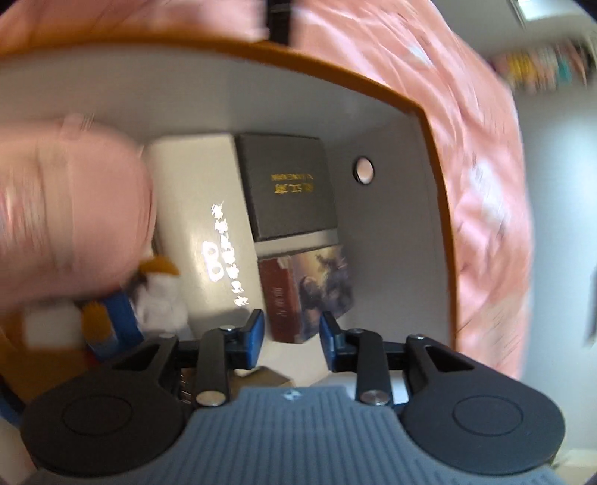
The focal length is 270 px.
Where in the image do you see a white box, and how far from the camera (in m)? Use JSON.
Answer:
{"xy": [202, 224], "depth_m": 0.160}

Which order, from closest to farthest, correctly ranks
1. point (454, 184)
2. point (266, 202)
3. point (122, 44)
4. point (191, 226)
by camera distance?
1. point (122, 44)
2. point (191, 226)
3. point (266, 202)
4. point (454, 184)

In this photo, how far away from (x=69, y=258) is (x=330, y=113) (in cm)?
16.5

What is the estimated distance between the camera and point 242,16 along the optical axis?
168 mm

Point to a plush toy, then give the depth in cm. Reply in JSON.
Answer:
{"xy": [157, 295], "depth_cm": 12.2}

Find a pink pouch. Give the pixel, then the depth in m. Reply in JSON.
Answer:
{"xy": [71, 209], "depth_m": 0.090}

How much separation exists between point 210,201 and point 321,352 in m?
0.159

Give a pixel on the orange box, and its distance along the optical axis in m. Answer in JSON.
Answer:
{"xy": [435, 149], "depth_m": 0.167}

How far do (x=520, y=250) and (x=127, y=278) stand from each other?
653 mm

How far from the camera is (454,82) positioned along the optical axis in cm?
41.2

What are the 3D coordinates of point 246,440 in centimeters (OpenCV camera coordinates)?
(-0.9, 3.5, 4.3)

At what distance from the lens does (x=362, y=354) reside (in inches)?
3.18

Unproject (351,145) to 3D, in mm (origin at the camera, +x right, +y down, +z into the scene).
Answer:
(50, -91, 225)

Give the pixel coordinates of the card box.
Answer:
[310,295]

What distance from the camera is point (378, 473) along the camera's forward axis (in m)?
0.035

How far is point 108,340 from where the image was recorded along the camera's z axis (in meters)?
0.091

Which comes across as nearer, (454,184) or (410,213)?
(410,213)

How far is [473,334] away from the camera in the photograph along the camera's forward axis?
406 millimetres

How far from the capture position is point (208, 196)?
16.4 cm

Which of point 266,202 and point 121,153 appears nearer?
point 121,153

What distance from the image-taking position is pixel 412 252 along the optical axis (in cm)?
20.1

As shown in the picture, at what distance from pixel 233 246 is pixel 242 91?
0.303 feet
